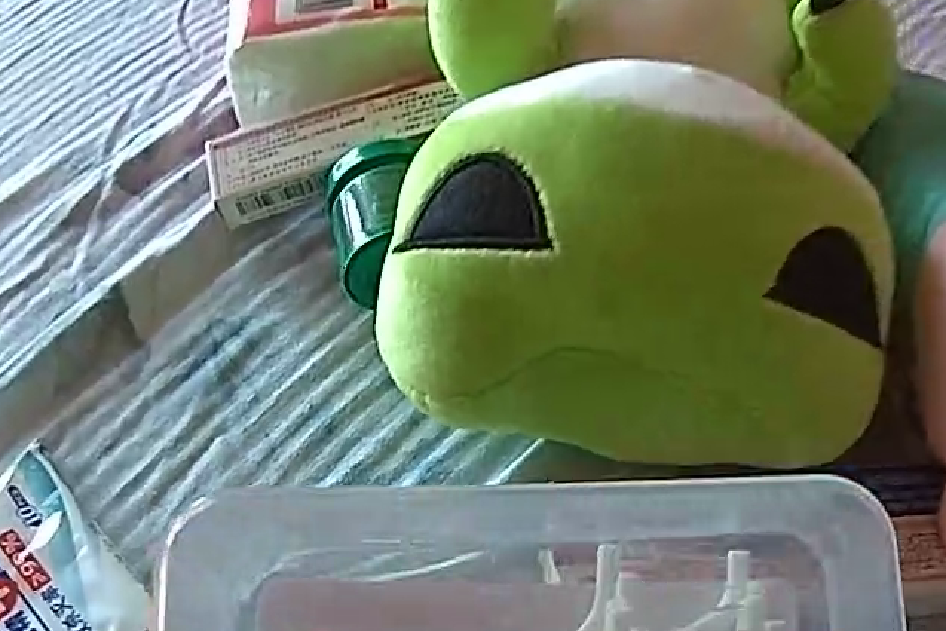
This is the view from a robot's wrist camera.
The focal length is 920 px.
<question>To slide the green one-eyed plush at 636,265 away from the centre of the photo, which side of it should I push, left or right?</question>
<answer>left</answer>
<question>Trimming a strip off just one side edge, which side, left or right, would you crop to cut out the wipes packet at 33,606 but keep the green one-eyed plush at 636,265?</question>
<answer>left</answer>
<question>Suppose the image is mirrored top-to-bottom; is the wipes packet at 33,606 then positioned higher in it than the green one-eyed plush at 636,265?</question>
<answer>yes</answer>
